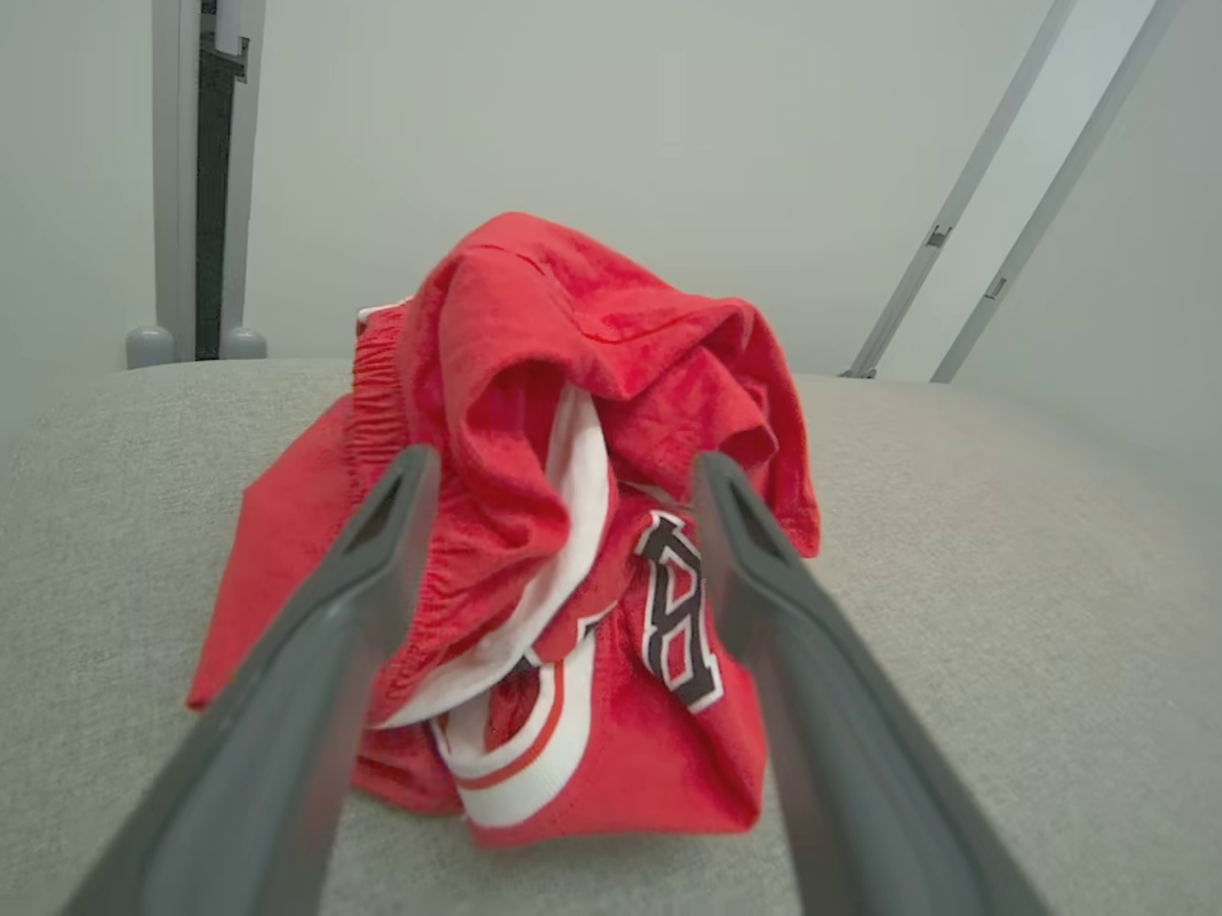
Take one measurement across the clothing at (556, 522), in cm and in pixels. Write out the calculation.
Real size ≈ 17.4 cm
Edge pixels: (434, 812), (659, 280)
Size in pixels = √((659 − 434)² + (812 − 280)²) = 578 px
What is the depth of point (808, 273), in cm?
99.8
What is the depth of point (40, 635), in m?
0.22
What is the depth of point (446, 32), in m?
0.57
